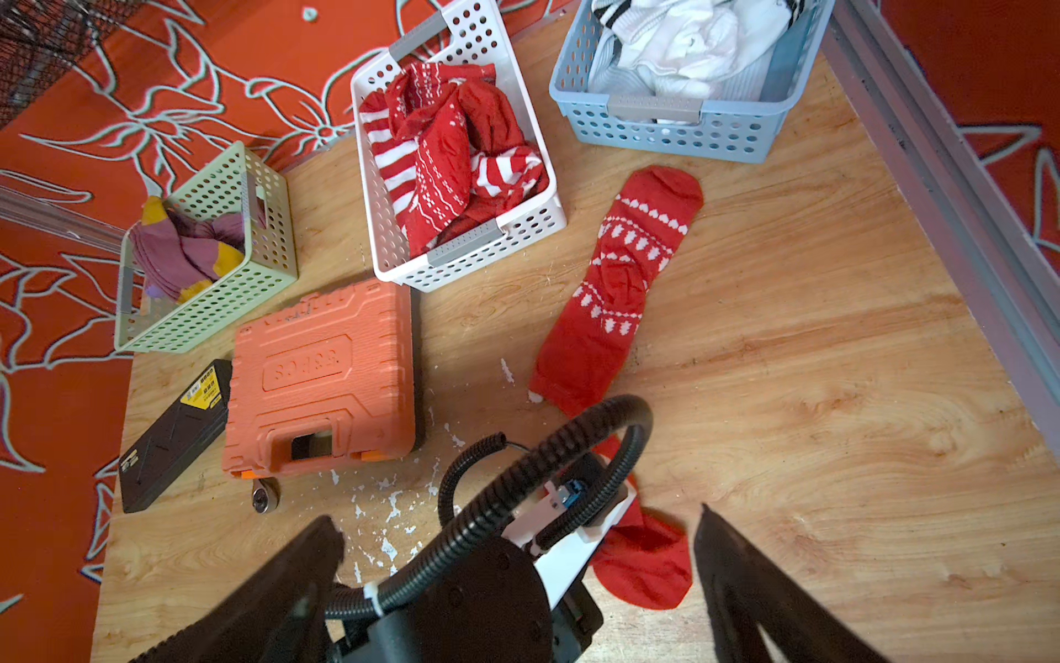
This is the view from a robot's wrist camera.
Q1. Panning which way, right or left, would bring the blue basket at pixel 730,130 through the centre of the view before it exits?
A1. right

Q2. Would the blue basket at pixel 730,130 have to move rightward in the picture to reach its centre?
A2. no

